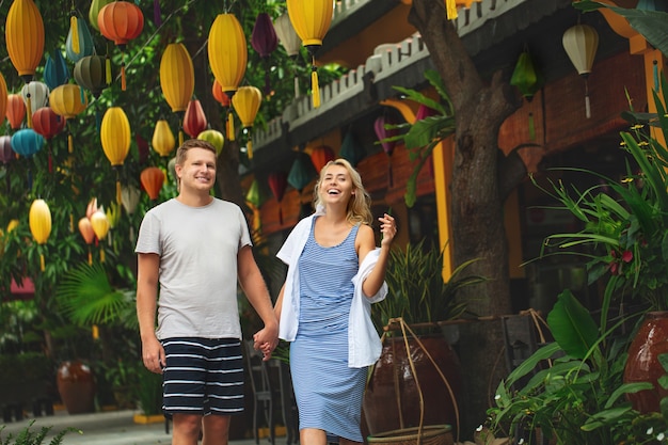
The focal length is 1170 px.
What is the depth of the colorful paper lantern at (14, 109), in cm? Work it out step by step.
Opposite edges: (17, 94), (14, 130)
Physical size ≈ 33.3 cm
Apparent size = sqrt((17 - 14)^2 + (130 - 94)^2) = 36 px
Distance = focal length * physical size / apparent size = 1170 * 33.3 / 36 = 1082.2 cm
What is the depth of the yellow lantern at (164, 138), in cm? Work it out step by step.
Opposite edges: (166, 121), (159, 155)
Physical size ≈ 37.0 cm
Apparent size = sqrt((166 - 159)^2 + (155 - 121)^2) = 35 px
Distance = focal length * physical size / apparent size = 1170 * 37.0 / 35 = 1236.9 cm
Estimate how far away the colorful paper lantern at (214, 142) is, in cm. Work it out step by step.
Opposite edges: (200, 133), (221, 151)
Physical size ≈ 28.4 cm
Apparent size = sqrt((221 - 200)^2 + (151 - 133)^2) = 28 px
Distance = focal length * physical size / apparent size = 1170 * 28.4 / 28 = 1186.7 cm
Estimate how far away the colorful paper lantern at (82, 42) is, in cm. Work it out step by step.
Opposite edges: (77, 17), (77, 62)
Physical size ≈ 35.6 cm
Apparent size = 62 - 17 = 45 px
Distance = focal length * physical size / apparent size = 1170 * 35.6 / 45 = 925.6 cm
